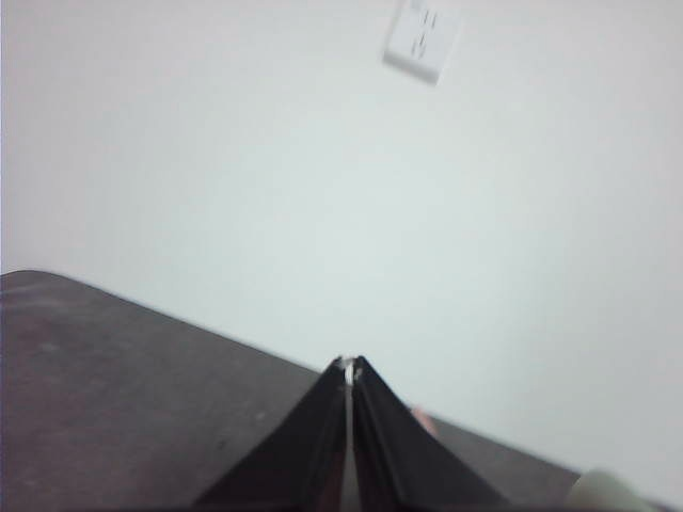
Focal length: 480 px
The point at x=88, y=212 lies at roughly 71.7 centimeters from the camera.
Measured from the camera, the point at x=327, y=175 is 72.4 centimeters away.
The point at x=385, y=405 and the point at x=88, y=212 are 74.2 centimeters apart.
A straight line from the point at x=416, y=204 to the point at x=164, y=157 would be 37.8 centimeters long.
